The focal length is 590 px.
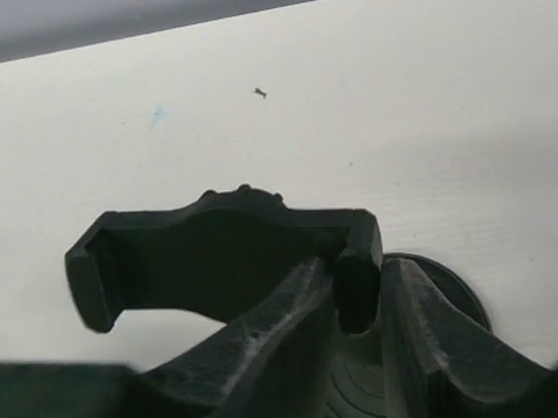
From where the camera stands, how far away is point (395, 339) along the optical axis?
0.362 feet

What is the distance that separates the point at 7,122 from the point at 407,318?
19.68 inches

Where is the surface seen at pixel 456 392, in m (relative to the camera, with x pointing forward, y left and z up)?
(0.063, -0.020, -0.020)

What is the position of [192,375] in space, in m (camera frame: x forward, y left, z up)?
(0.078, 0.011, -0.021)

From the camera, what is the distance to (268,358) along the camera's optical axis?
0.274ft

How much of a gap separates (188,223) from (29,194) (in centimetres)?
38.0

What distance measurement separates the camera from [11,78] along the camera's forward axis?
54.3 cm

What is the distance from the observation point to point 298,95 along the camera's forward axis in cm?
41.8

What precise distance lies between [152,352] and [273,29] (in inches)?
9.70

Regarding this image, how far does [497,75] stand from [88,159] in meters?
0.312

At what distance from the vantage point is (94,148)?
0.479 m

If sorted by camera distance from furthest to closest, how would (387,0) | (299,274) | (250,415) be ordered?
(387,0), (299,274), (250,415)

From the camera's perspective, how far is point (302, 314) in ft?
0.347

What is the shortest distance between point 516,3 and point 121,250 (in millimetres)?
326

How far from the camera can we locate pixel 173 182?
43.8cm

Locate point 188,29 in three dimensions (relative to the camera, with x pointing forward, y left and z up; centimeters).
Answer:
(47.8, 7.0, 14.3)

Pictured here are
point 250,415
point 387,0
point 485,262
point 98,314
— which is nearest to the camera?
point 250,415

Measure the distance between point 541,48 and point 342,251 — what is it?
283 millimetres

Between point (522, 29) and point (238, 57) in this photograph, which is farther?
point (238, 57)

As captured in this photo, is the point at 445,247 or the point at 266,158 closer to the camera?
the point at 445,247

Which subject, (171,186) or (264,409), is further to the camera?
(171,186)

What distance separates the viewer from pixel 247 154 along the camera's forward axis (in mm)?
420

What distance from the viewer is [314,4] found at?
43.6 centimetres
